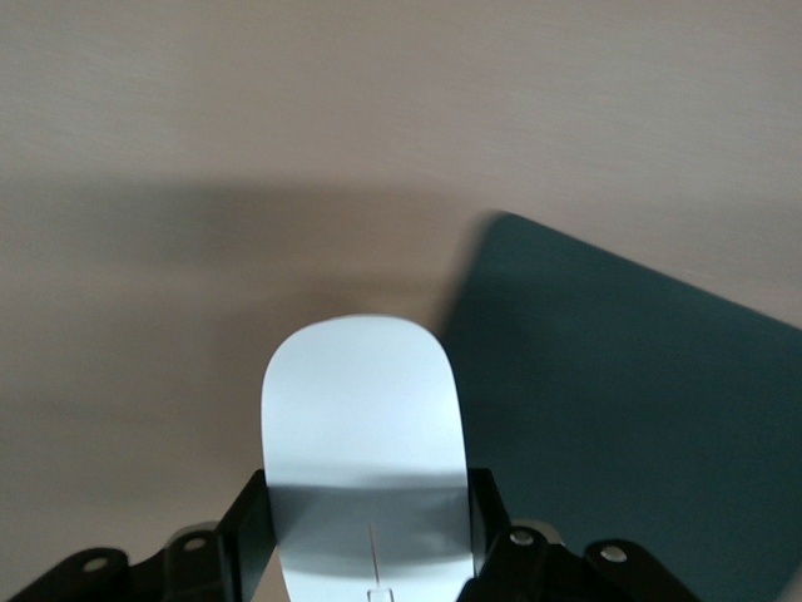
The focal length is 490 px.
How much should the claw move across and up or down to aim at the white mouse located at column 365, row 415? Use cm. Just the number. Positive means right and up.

-0.1, 3.2

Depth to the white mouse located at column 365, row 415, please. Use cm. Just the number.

14.4

